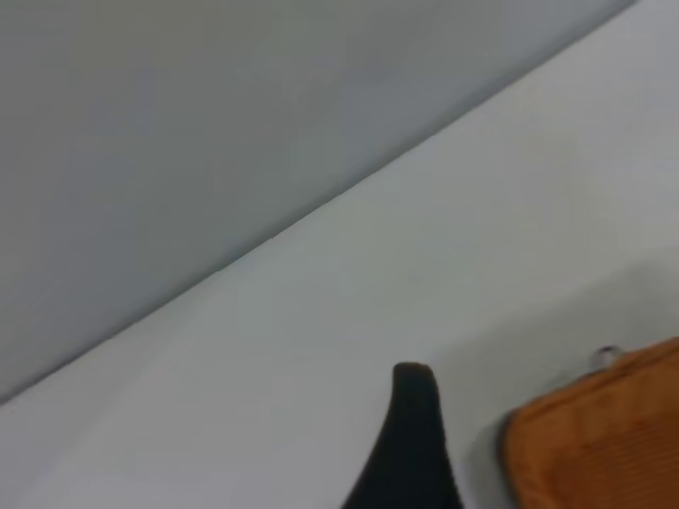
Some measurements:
Query: Nearer to camera: the brown basket at (599, 445), or the spot at (351, 358)? Answer in a sentence.
Result: The brown basket at (599, 445) is closer to the camera.
Query: Say whether the spot at (327, 203) is located less than 44 centimetres from the camera that shot this. Return a boolean.
Result: false
Query: Compute the norm of the vector from the brown basket at (599, 445) to the spot at (351, 358). Measure in cm. Tell me briefly.
Result: Best guess: 24 centimetres.
Query: between the spot at (94, 221) and the spot at (505, 145) which is further from camera
Tell me briefly.
Result: The spot at (505, 145), I'd say.
Query: Distance of the spot at (327, 203) relative to the spot at (629, 17), in cm? Tell me briefly.
Result: About 37 centimetres, straight-line.
